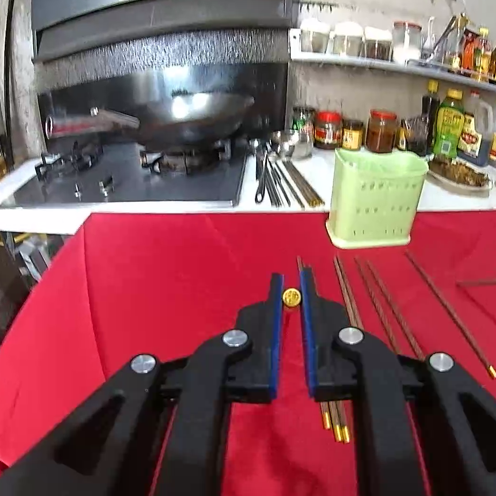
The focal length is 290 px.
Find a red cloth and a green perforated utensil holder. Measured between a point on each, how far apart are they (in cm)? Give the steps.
Red cloth: pixel (158, 284), depth ≈ 36.4 cm
Green perforated utensil holder: pixel (377, 189), depth ≈ 40.9 cm
Difference across the image ≈ 33.3 cm
Depth difference = 40.9 - 36.4 = 4.5 cm
Total distance = √(difference across the image² + depth difference²) = √(33.3² + 4.5²) = 33.6 cm
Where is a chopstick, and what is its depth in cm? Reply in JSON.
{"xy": [424, 275], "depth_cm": 39.3}
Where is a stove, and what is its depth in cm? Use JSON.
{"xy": [206, 177], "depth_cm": 65.2}
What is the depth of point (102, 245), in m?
0.422
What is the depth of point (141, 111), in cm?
71.7
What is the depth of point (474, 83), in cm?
71.4
